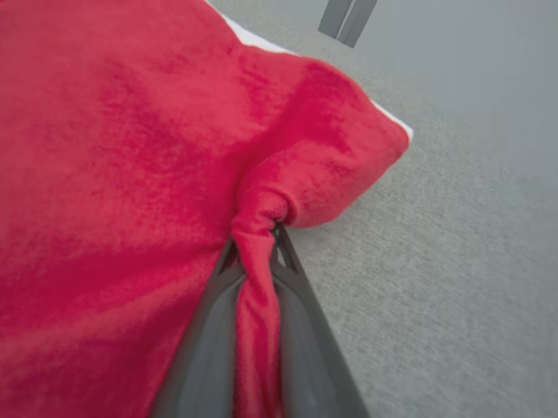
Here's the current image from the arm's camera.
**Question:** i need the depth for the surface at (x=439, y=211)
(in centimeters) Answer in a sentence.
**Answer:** The distance between the lens and the surface at (x=439, y=211) is 16.3 cm.

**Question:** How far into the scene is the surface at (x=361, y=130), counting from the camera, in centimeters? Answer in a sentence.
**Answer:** The surface at (x=361, y=130) lies at roughly 10.8 cm from the camera.

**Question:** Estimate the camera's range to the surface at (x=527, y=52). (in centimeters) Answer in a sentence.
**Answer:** Seen from the camera, the surface at (x=527, y=52) lies at a depth of 44.3 cm.

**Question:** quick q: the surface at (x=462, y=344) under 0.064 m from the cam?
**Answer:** no

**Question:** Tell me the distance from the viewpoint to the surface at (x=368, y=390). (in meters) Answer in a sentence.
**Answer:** Relative to the camera, the surface at (x=368, y=390) sits at a depth of 0.103 m.

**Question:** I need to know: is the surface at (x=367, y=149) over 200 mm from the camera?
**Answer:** no

